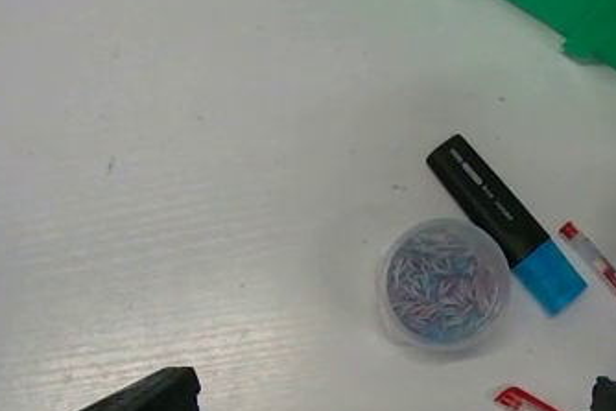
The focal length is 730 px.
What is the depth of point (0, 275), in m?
0.339
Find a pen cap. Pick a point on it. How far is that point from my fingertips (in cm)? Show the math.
Where the fingertips would meet: at (389, 389), depth ≈ 14.9 cm
Pen cap: at (543, 273), depth ≈ 37.0 cm
Forward = object depth − fingertip depth = 37.0 − 14.9 = 22.1 cm
Right of the fingertips ≈ 6.9 cm
Down from the fingertips ≈ -3.4 cm
Distance = √(forward² + right² + down²) = √(22.1² + 6.9² + (-3.4)²) = 23.4 cm
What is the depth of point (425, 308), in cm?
33.0
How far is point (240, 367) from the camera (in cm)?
35.1
